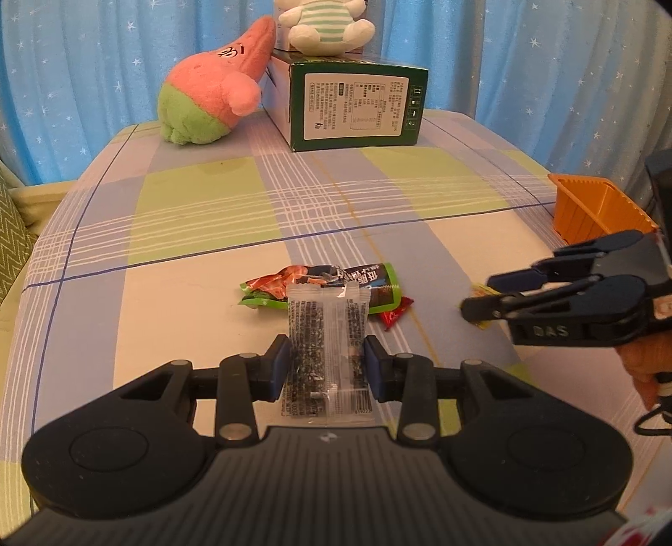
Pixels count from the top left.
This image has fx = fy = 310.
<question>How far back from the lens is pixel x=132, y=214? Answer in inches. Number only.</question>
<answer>11.3</answer>
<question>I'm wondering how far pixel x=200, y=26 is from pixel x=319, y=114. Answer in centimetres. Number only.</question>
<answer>50.0</answer>
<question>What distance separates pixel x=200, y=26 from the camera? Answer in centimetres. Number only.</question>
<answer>53.7</answer>
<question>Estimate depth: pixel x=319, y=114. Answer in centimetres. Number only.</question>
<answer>37.5</answer>
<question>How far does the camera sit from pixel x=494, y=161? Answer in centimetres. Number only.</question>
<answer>45.5</answer>
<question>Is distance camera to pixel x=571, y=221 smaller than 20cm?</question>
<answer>no</answer>
